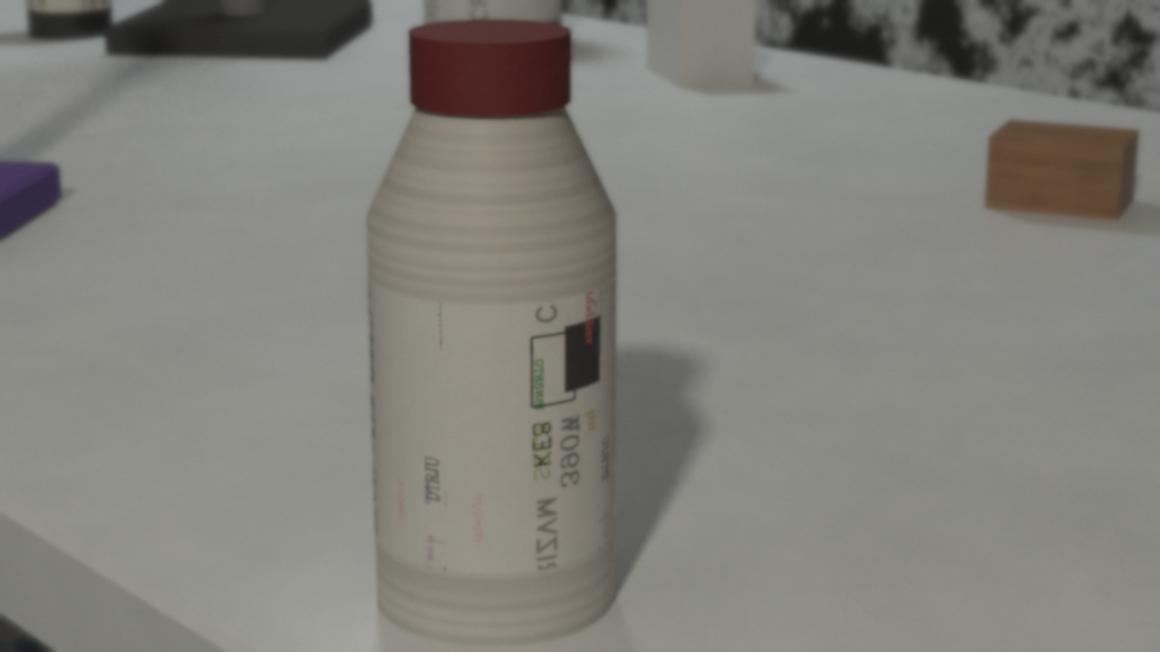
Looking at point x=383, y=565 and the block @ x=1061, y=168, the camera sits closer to point x=383, y=565.
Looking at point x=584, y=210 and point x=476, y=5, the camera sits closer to point x=584, y=210.
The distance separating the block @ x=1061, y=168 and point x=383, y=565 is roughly 39 cm.
